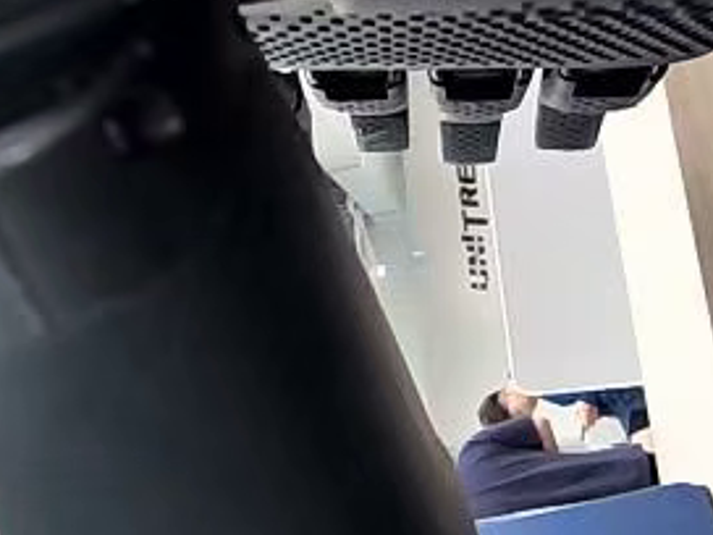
Seen from the camera, the surface at (483, 93) lies at a depth of 14 cm.
As for the surface at (276, 35) and the surface at (656, 72), the farther away is the surface at (656, 72).
Between the surface at (436, 455) and the surface at (601, 79), the one more in the foreground is the surface at (436, 455).
Weighing the surface at (420, 3) against the surface at (462, 510) for camera distance, the nearer is the surface at (420, 3).
